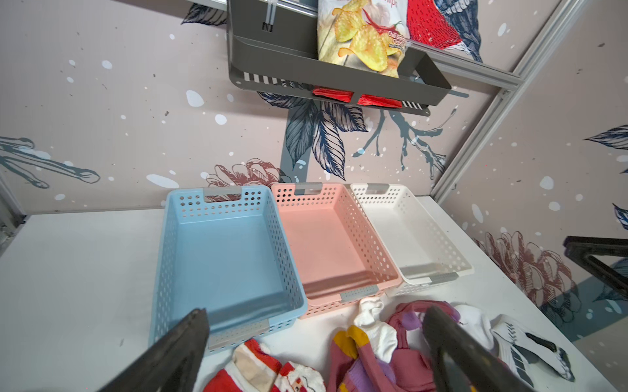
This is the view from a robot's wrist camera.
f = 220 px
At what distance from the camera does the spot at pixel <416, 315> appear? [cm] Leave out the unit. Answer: 41.1
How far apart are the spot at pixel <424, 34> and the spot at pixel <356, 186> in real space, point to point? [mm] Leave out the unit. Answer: 377
